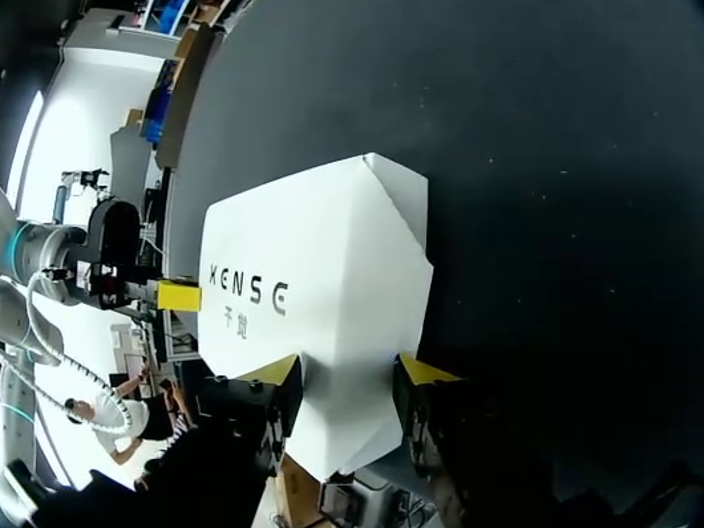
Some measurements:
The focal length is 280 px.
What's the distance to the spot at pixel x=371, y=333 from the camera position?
~0.109 metres.
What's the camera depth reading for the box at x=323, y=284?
~0.110 metres.
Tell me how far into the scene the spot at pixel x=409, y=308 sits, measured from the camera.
~0.114 metres.
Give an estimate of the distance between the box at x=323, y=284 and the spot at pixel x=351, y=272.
~0.013 metres.
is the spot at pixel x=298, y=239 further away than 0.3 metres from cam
No.
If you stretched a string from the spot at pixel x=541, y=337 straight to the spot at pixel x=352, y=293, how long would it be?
~0.075 metres.
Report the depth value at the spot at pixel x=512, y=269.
~0.094 metres.
